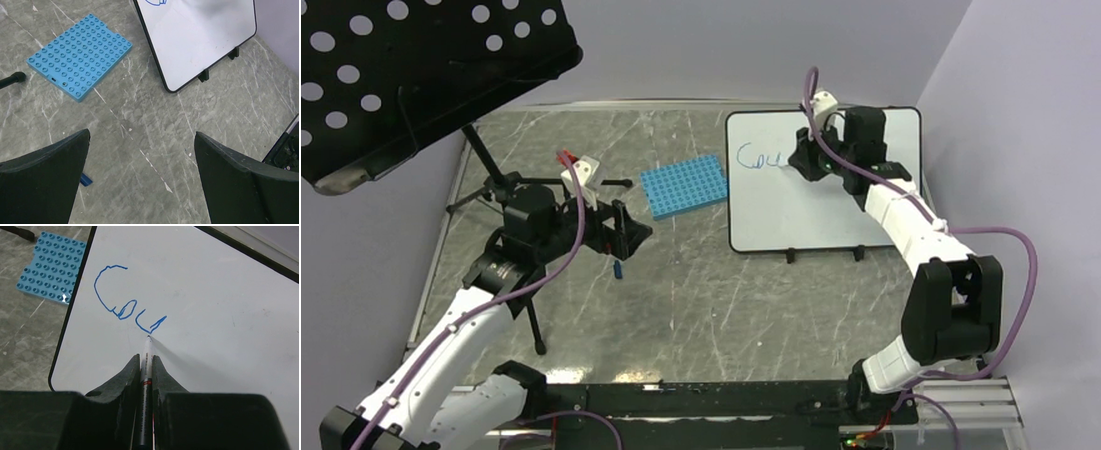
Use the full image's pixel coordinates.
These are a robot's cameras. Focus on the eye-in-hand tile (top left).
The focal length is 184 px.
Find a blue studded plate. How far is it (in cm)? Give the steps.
Pixel: (80, 56)
Endpoints: (60, 35), (103, 77)
Size in the image = √((103 − 60)² + (77 − 35)²) = 60 px
Actual size ≈ 13.1 cm
Depth = focal length × actual size ÷ size in the image = 184 × 13.1 ÷ 60 = 40.2 cm
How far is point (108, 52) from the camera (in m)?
0.41
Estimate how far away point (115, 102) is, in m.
0.39
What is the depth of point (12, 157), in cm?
30.6
